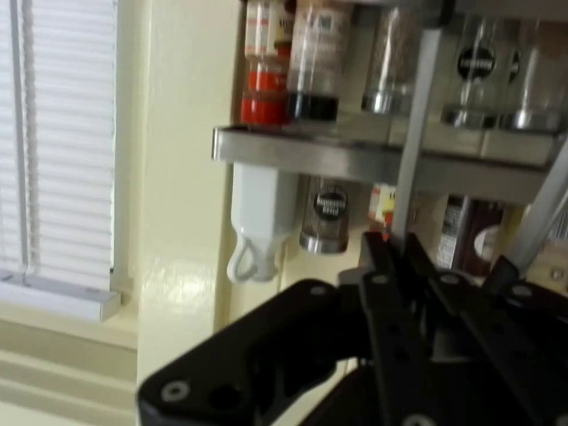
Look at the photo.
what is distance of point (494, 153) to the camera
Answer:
Somewhere near 34.8 centimeters.
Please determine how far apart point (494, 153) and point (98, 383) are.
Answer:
My estimate is 55.4 centimeters.
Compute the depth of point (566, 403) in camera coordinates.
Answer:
It's about 7.0 centimeters away.
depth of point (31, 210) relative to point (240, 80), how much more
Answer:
That's about 21.0 centimeters.
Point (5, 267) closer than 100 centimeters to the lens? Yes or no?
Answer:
yes
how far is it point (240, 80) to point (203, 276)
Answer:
approx 20.0 centimeters
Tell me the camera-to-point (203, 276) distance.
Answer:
Roughly 45.4 centimeters.
